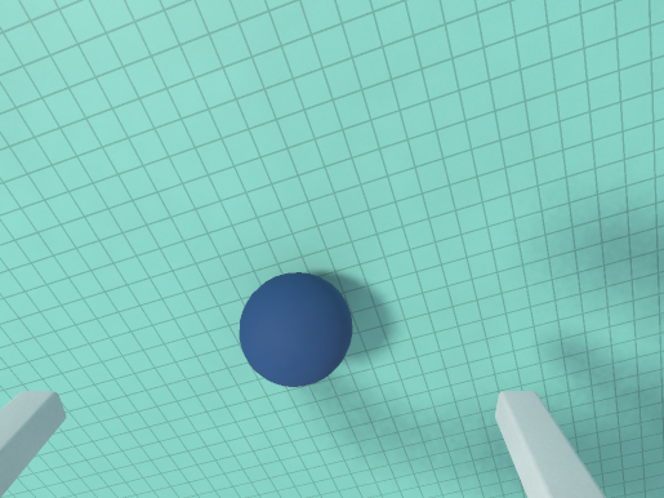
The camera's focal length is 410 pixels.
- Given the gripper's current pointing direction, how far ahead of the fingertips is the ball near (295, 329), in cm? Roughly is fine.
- 3 centimetres
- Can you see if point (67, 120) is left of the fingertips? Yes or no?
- yes
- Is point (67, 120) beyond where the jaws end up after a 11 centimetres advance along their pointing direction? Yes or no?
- no
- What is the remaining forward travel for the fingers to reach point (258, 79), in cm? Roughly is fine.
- 6 centimetres
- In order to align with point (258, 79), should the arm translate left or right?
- left
